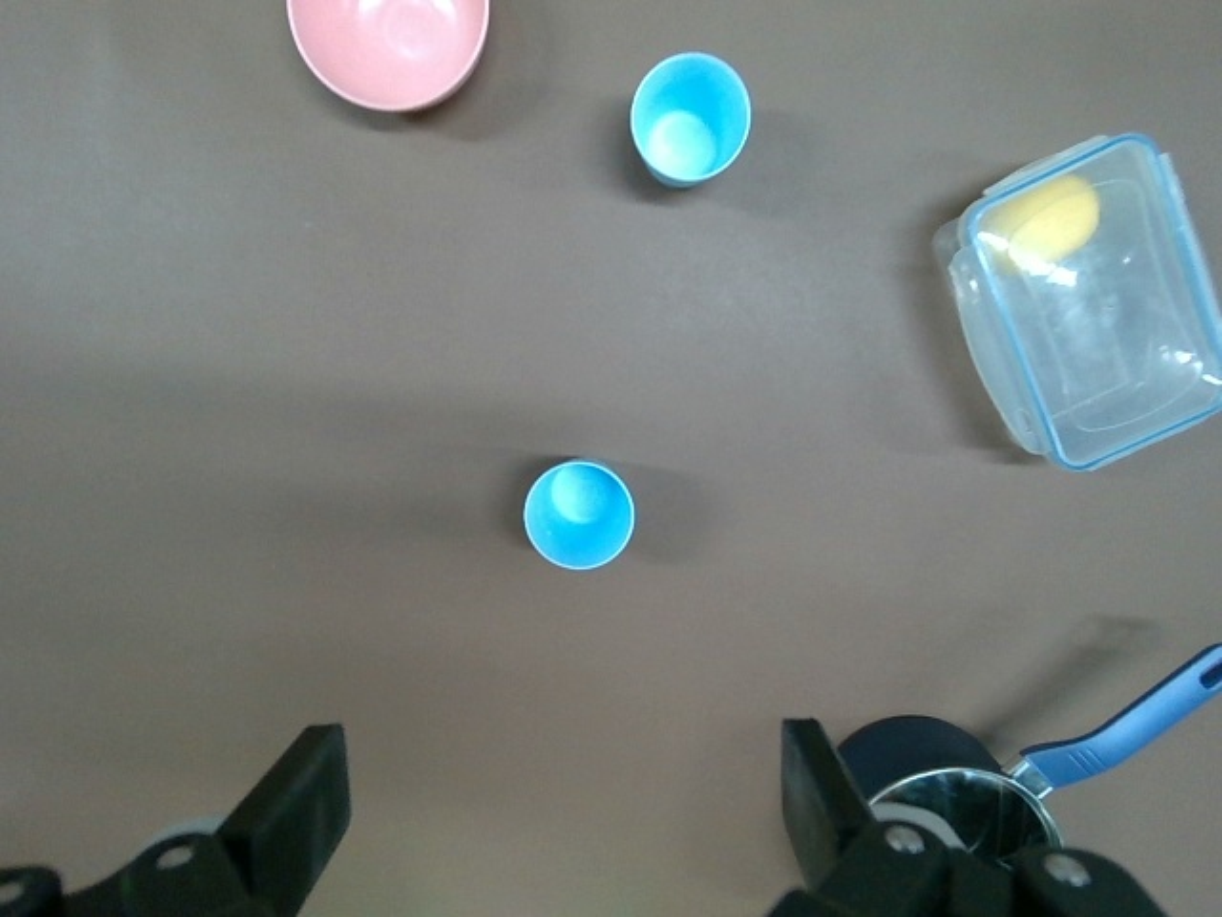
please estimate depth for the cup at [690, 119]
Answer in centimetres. 53.8 cm
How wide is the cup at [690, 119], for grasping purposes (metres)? 0.084 m
